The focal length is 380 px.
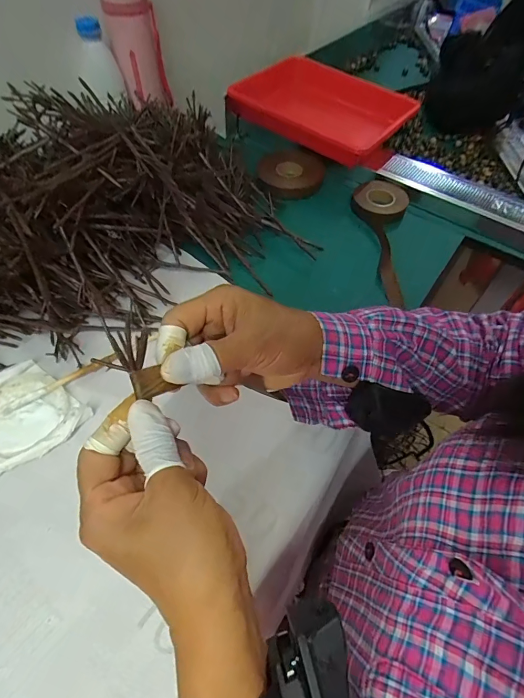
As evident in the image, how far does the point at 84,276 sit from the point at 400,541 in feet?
1.27

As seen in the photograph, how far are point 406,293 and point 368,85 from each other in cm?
36.3

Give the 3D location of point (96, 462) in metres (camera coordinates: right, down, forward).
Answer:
(-0.089, 0.062, 0.205)

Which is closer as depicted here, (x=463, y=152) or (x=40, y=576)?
(x=40, y=576)

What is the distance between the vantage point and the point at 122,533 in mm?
184

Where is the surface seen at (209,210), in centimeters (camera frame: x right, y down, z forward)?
(-6.8, -17.8, 48.5)

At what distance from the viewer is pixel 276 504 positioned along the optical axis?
0.34 m

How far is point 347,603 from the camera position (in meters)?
0.29

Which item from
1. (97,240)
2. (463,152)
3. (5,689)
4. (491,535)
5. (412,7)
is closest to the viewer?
(491,535)

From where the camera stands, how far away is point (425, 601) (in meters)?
0.21

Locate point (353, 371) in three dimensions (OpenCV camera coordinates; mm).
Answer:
(65, 16, 267)

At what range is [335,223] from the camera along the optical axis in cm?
55.9

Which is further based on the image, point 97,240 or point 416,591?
point 97,240

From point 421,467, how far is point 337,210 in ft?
1.38

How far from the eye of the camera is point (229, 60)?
1.18m

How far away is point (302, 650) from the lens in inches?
7.83

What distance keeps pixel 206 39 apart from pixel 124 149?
103.0 centimetres

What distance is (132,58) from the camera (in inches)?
22.04

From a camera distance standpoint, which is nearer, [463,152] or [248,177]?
[248,177]

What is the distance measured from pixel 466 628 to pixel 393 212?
0.51 m

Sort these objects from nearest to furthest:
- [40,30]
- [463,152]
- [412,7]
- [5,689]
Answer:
[5,689]
[40,30]
[463,152]
[412,7]

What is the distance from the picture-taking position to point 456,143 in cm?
69.0

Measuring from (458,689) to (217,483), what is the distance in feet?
0.70
